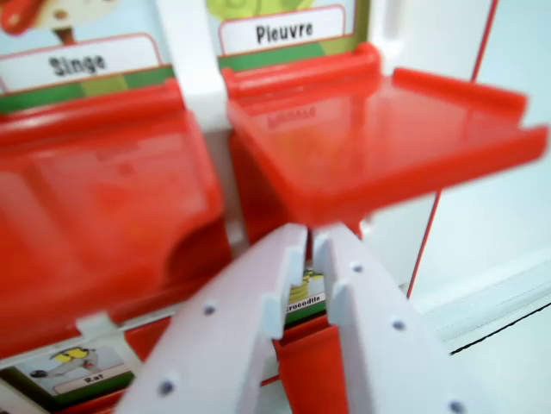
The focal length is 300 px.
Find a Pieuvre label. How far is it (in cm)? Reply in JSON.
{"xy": [284, 33], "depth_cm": 4.9}
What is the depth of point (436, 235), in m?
0.112
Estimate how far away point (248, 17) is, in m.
0.046
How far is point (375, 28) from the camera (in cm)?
4.9
